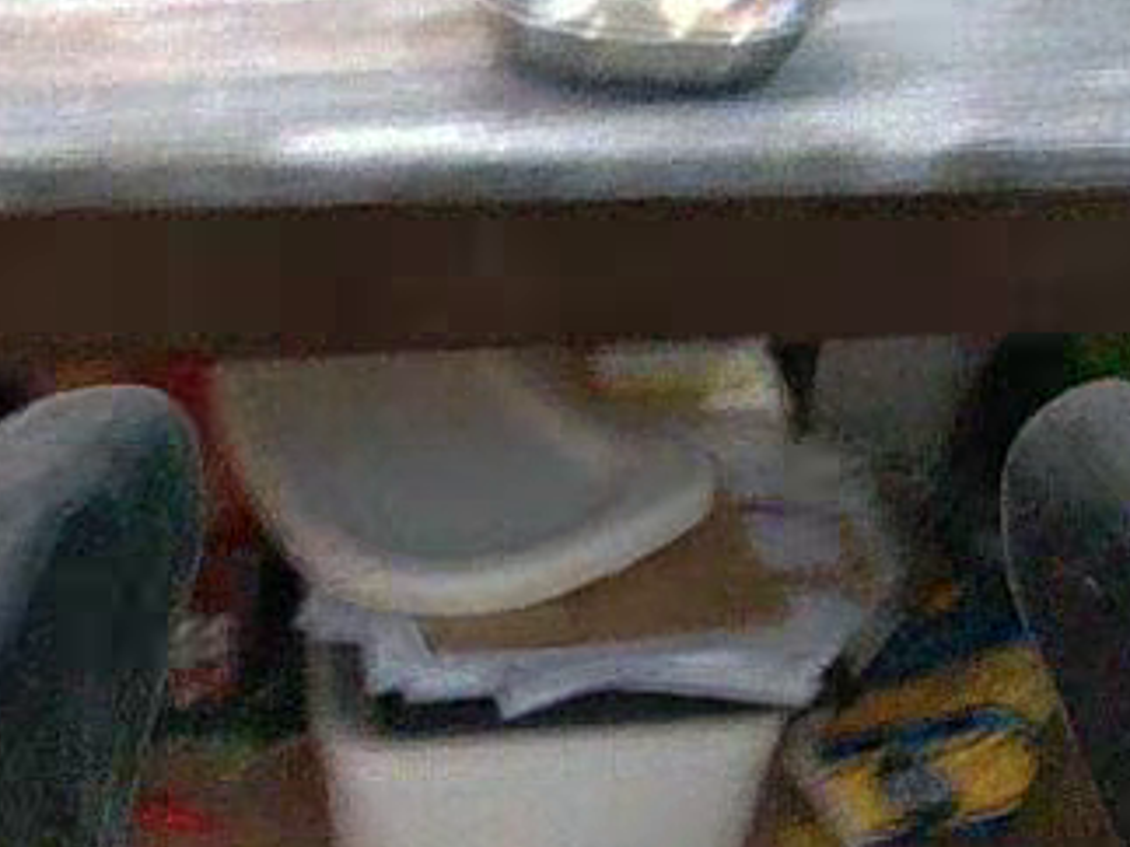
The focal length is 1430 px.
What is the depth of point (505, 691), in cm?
87.6
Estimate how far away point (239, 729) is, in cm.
111.1
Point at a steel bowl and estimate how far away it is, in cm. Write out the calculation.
Location: (592, 40)
Endpoints: (488, 14), (816, 14)
Span in the image = 816 - 488 = 328 px
Real span ~ 11.7 cm
Distance from the camera = focal length * real span / span in the image = 1430 * 11.7 / 328 = 51.0 cm
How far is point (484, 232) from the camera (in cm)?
46.8
